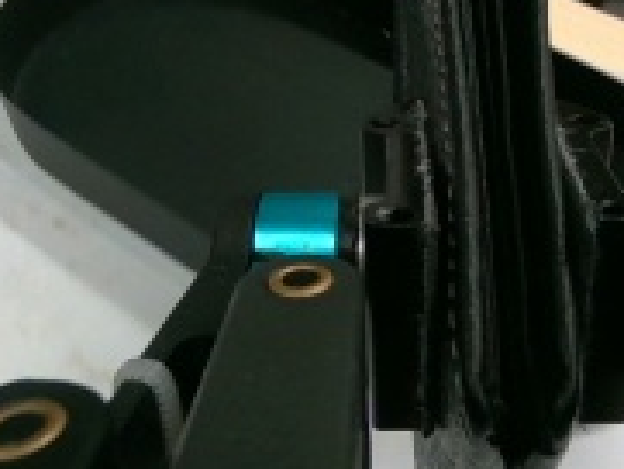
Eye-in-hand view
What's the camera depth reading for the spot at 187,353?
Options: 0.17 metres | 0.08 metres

0.08 metres

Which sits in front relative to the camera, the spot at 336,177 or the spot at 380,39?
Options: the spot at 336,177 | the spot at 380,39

the spot at 336,177

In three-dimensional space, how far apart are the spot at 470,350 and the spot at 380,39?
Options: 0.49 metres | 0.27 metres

0.27 metres

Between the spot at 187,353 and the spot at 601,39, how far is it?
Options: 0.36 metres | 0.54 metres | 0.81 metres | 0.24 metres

0.36 metres

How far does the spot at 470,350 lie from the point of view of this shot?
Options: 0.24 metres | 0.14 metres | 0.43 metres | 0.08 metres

0.08 metres

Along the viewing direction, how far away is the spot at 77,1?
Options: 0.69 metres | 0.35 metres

0.35 metres

